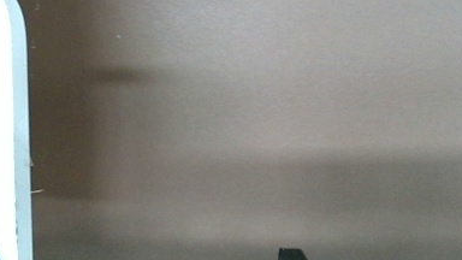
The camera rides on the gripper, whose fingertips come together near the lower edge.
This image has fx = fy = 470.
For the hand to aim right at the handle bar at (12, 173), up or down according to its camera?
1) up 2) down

1

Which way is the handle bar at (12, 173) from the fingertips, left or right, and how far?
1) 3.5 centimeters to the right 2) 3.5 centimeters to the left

2

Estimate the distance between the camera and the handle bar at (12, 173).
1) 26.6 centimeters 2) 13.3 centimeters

2

